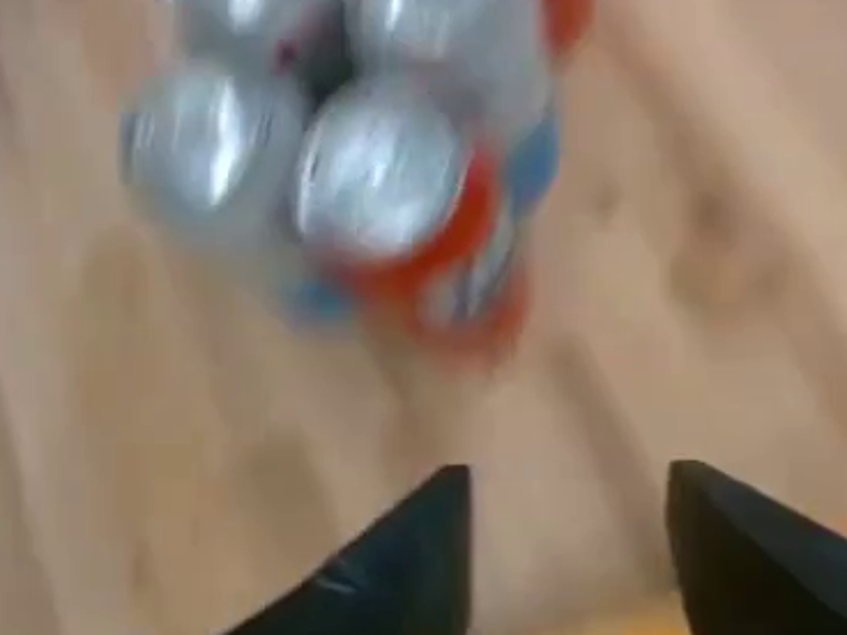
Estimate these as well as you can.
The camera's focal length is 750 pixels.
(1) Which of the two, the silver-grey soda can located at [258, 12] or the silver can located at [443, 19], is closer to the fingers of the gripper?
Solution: the silver can
